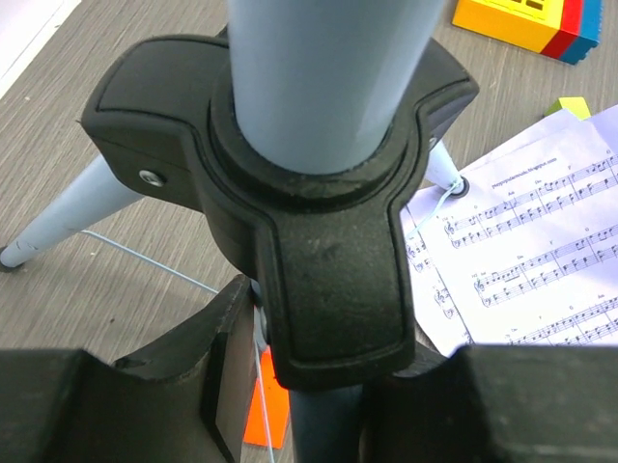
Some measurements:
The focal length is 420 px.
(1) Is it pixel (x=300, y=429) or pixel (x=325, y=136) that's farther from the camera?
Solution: pixel (x=300, y=429)
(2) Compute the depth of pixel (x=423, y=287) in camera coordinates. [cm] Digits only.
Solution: 33.2
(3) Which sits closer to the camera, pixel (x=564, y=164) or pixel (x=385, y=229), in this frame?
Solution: pixel (x=385, y=229)
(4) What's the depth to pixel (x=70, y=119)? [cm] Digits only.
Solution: 35.5
